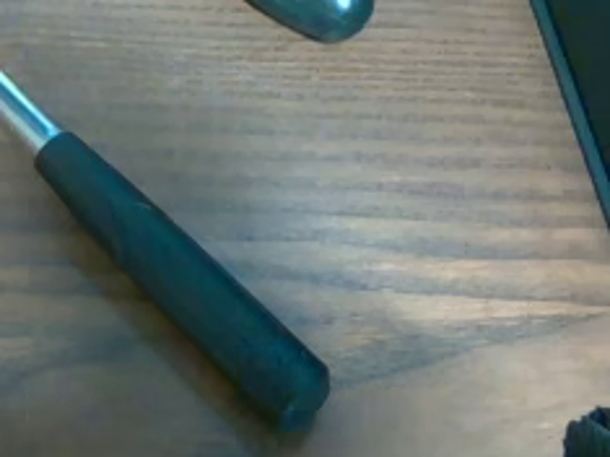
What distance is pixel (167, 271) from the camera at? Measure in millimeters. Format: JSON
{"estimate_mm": 181}
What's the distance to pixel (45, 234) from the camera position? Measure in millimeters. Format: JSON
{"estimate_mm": 187}
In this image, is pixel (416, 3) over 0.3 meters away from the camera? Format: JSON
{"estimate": false}
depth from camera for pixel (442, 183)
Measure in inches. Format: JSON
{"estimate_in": 8.6}
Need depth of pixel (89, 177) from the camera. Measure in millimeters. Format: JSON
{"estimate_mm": 186}
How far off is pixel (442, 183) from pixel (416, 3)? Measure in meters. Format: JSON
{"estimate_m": 0.056}
